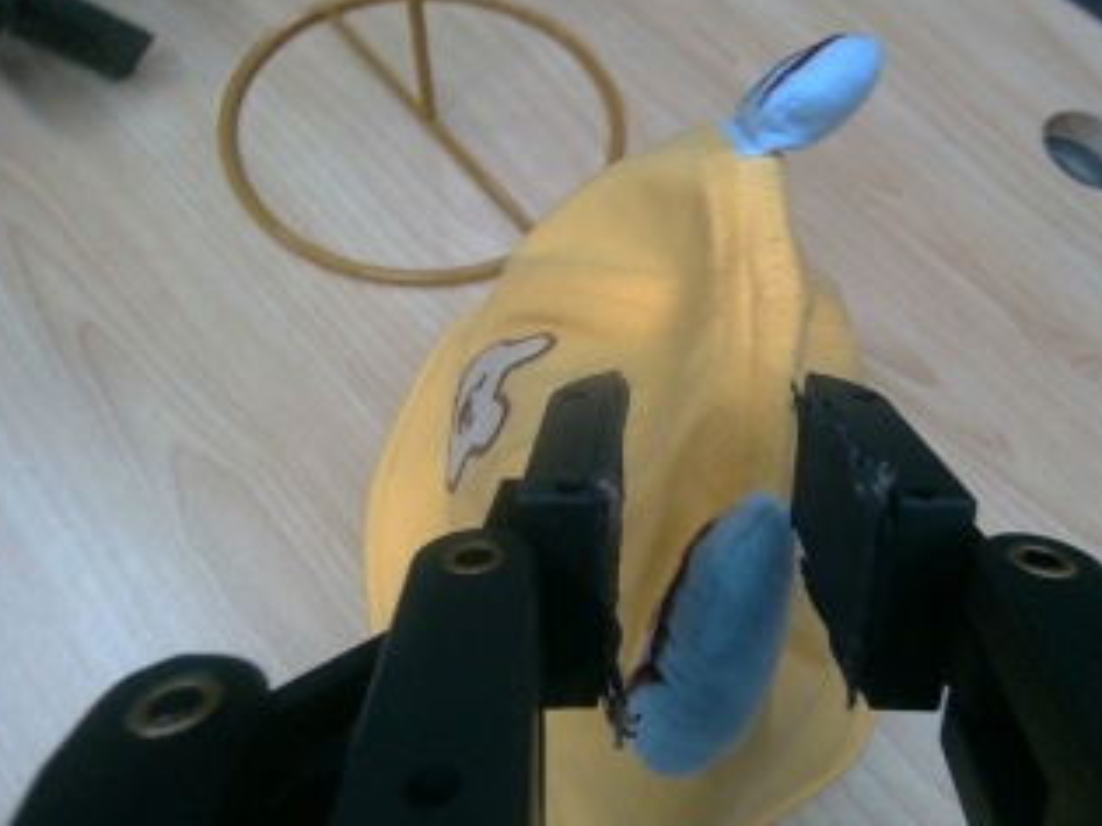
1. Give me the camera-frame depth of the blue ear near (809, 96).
15.5 centimeters
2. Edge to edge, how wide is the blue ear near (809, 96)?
1.8 centimeters
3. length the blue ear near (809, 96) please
3.5 centimeters
